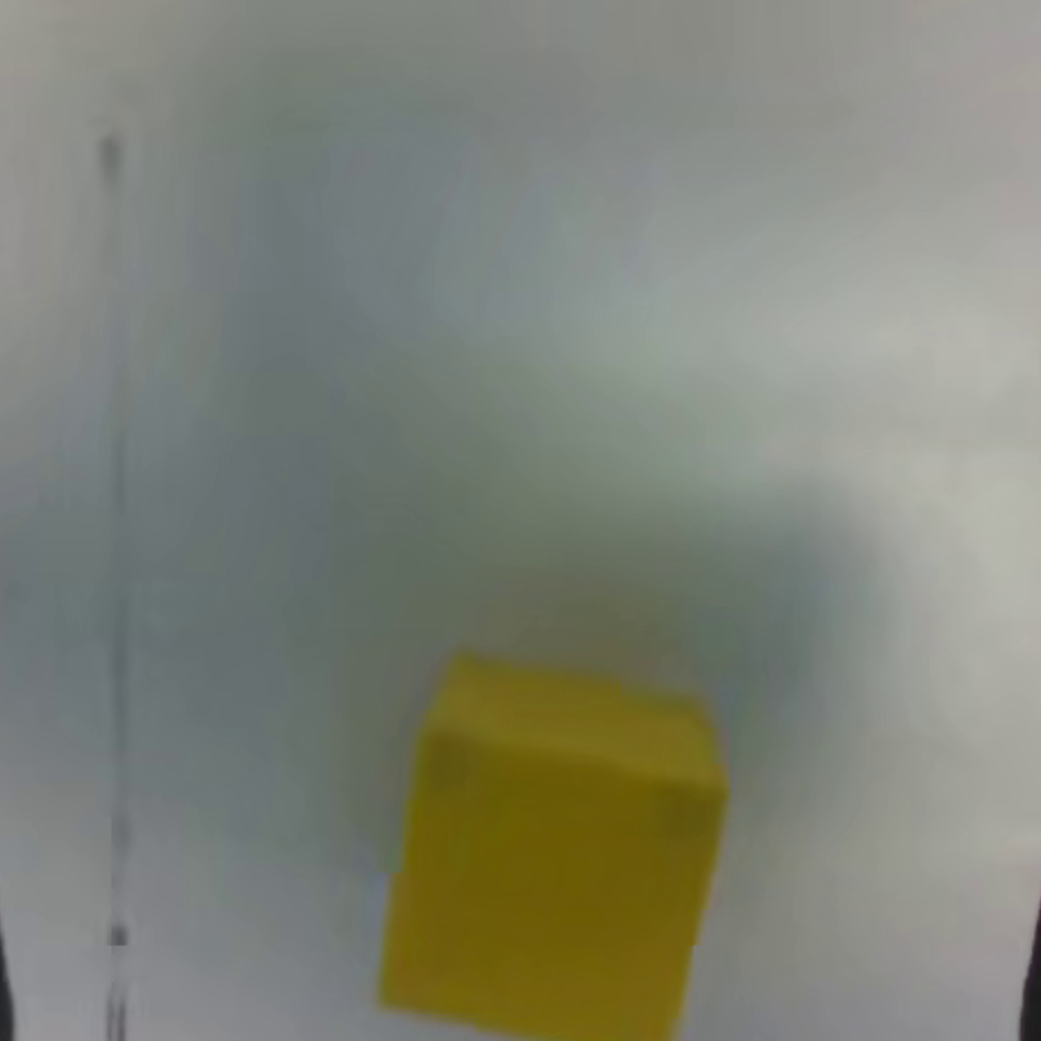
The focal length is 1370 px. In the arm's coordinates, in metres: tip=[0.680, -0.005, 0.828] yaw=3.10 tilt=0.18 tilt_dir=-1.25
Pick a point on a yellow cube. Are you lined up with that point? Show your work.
Yellow cube: at (562, 823)
Where the gripper would land: (544, 614)
Error right in the image ≈ 0.003 m
Error up in the image ≈ -0.019 m
Image right, in the arm's axes = (cos(yaw), sin(yaw)) = (cos(3.10), sin(3.10)) = (-0.999, 0.042)
Image up, in the arm's axes = (-sin(yaw), cos(yaw)) = (-0.042, -0.999)
Move = error right × image right + error up × image up = 0.003 × (-0.999, 0.042) + (-0.019) × (-0.042, -0.999) = (-0.002, 0.019) m
New position = tip + move = (0.680, -0.005) + (-0.002, 0.019) = (0.678, 0.014) m
Distance to move = √((-0.002)² + 0.019²) = 0.019 m
Lined up (within 0.02 m)? 0.019 < 0.02, so yes
